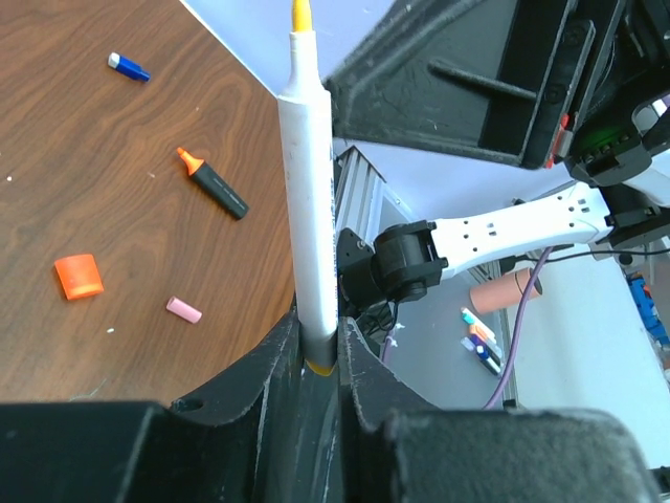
Checking the point at (7,343) against the point at (557,282), the farther from the camera turns out to be the point at (557,282).
Of the pair the point at (265,460) and the point at (330,406), the one farther out is the point at (330,406).
Depth comparison of the point at (343,367) and the point at (184,27): the farther is the point at (184,27).
The distance of the point at (387,269) from the point at (184,27) is about 414 mm.
The image puts the point at (387,269) at a depth of 485 mm.
